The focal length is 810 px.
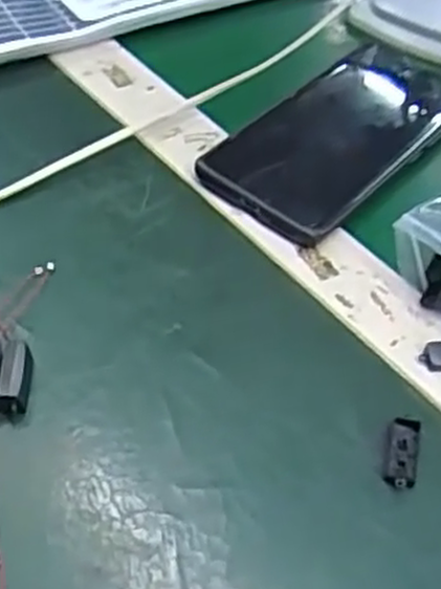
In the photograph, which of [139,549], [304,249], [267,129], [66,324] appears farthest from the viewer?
[267,129]

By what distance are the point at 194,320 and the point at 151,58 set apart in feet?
0.67

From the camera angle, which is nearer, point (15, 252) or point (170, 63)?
point (15, 252)

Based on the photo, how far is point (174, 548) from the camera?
28.4 centimetres

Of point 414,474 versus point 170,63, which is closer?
point 414,474

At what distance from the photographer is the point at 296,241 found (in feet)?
1.28

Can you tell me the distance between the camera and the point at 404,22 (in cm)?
51.7

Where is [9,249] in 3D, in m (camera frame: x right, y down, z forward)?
(-0.095, -0.020, 0.363)

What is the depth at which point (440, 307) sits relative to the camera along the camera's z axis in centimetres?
36.7

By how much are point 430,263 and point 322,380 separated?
7.8 centimetres

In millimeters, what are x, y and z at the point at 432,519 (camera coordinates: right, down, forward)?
(78, 84, 302)

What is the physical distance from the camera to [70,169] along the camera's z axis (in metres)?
0.40

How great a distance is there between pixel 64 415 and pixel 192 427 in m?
0.05

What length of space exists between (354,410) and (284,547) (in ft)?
0.23

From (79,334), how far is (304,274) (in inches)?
4.27

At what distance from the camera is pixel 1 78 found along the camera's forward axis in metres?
0.45

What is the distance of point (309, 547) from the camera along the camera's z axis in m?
0.29

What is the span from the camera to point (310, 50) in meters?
0.48

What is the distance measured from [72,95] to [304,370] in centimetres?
20.8

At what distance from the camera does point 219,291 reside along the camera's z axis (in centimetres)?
37.5

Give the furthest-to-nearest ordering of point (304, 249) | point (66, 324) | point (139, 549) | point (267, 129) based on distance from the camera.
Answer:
point (267, 129), point (304, 249), point (66, 324), point (139, 549)

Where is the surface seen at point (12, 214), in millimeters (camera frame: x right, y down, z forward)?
(-98, -38, 381)

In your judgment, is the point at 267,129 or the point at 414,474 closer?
the point at 414,474
